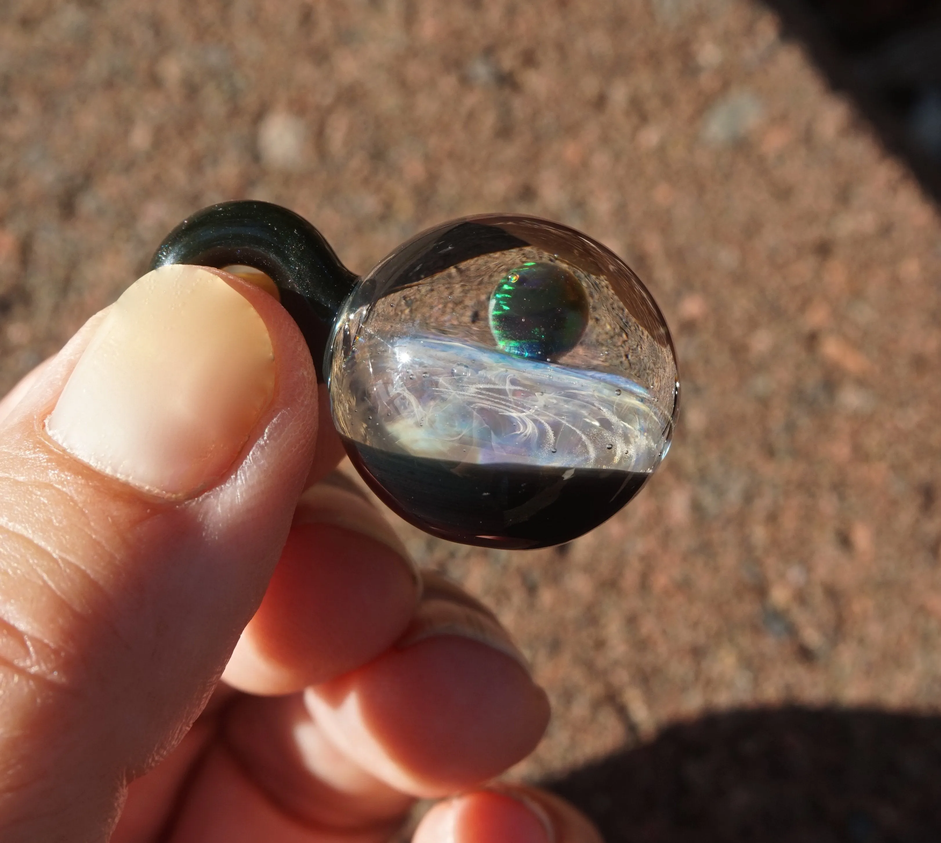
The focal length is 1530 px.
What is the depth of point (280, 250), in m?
0.115
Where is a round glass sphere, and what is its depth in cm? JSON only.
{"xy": [504, 381], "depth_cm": 10.5}
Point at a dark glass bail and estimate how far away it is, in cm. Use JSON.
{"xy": [269, 255], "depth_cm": 11.5}
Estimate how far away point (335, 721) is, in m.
0.145
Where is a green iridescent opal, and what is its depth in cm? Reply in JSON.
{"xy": [538, 311], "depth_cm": 10.6}
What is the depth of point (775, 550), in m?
0.170
